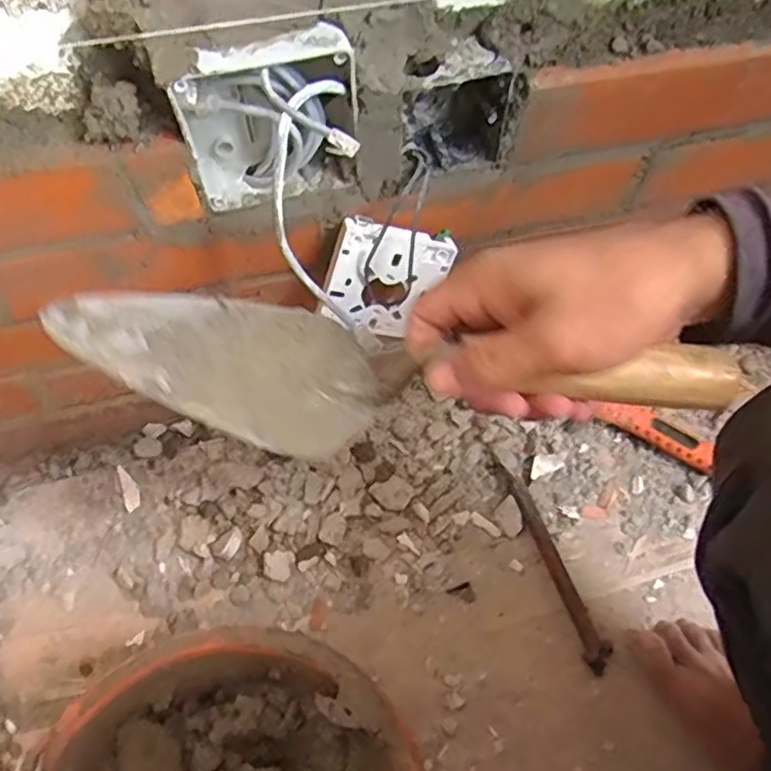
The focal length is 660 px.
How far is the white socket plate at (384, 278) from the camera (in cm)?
49.3
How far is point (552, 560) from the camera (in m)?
0.593
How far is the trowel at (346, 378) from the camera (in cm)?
31.6
